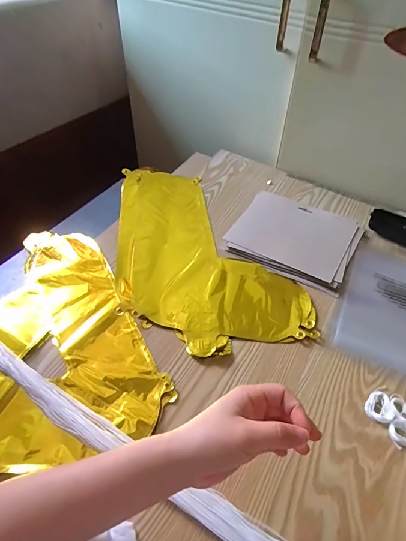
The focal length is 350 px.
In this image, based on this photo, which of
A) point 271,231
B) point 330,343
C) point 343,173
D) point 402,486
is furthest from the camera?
point 343,173

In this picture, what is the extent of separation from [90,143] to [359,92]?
2.761 ft

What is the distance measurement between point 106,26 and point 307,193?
838 mm

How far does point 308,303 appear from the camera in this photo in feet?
1.725

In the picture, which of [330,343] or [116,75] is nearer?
[330,343]

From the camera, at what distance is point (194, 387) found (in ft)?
1.432

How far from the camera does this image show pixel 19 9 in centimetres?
79.7

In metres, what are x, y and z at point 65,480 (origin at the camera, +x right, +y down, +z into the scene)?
(-0.111, 0.169, 0.278)

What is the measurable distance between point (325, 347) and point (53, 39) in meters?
1.042

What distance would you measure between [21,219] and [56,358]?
68.1cm

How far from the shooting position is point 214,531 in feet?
1.083

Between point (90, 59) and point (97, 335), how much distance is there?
989mm

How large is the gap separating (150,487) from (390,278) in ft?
1.578

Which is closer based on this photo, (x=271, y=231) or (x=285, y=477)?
(x=285, y=477)

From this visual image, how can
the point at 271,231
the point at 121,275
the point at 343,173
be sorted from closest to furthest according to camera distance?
1. the point at 121,275
2. the point at 271,231
3. the point at 343,173

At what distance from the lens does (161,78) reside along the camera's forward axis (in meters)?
0.946

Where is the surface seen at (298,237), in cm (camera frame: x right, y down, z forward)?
(17.4, -6.0, 62.8)

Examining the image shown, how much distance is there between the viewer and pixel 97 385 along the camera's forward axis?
42.9 centimetres

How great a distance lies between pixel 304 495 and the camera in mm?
360

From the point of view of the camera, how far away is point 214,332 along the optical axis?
487 mm

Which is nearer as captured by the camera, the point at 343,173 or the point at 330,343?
the point at 330,343

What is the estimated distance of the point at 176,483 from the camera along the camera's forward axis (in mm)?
278

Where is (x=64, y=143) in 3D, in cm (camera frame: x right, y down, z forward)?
(-40.1, -37.0, 100.4)
